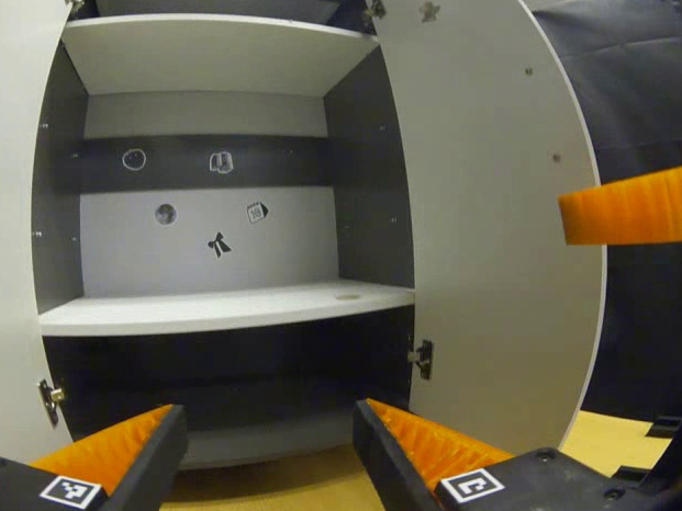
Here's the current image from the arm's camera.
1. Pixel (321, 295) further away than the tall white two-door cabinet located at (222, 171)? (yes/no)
No
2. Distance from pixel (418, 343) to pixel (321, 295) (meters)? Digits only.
0.164
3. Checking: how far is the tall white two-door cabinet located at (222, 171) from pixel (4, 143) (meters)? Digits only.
0.441
